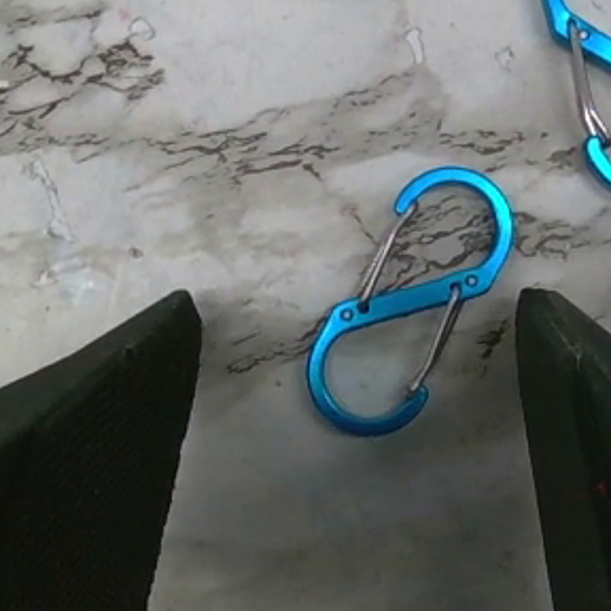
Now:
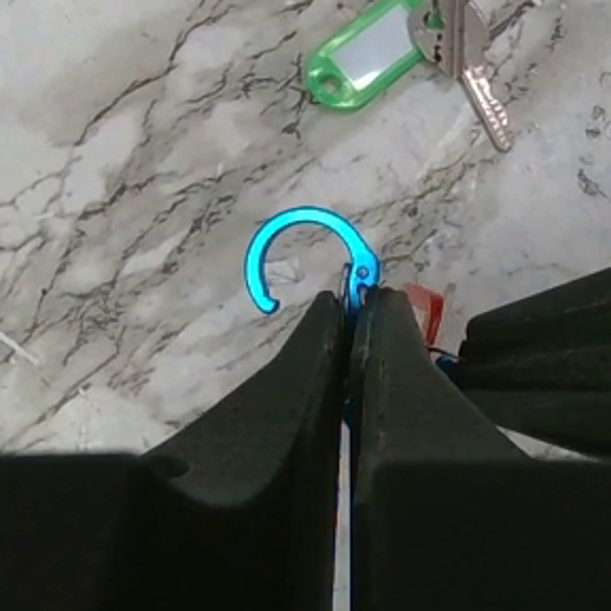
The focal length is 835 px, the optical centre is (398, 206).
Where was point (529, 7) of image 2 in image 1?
out of view
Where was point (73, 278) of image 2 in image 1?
out of view
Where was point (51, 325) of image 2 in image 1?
out of view
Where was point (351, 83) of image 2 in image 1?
out of view
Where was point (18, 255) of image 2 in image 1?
out of view
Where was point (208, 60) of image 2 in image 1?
out of view
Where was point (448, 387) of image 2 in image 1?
on the gripper
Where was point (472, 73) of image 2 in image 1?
out of view
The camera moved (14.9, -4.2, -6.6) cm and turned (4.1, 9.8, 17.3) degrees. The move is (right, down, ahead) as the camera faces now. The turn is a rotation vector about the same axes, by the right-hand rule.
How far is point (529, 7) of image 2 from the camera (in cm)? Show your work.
In image 1: out of view, so can't triangulate
Depth by eye: about 27.0 cm
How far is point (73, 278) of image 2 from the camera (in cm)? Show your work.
In image 1: out of view, so can't triangulate
Depth by eye: about 23.6 cm
